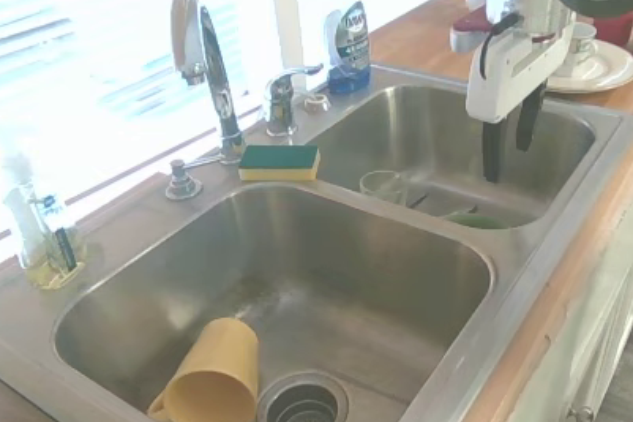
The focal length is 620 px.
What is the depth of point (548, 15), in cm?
61.4
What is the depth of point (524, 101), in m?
0.752
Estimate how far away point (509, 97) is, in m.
0.635
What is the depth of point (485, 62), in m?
0.595
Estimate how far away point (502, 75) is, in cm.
60.3
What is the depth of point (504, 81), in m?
0.610
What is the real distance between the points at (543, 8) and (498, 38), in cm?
5.6
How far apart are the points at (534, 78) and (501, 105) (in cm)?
8.4
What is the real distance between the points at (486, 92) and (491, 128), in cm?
7.2
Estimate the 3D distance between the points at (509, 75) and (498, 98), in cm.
2.7
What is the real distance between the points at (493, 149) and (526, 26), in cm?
14.0
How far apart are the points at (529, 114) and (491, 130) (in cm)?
10.1
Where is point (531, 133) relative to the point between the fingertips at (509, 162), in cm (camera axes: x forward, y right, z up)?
1.1, 2.9, 3.6
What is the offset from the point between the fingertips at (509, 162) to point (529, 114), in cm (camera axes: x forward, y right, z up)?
0.0, 2.5, 5.8
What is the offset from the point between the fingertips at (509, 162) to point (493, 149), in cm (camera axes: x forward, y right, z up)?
-6.2, -2.9, 1.1
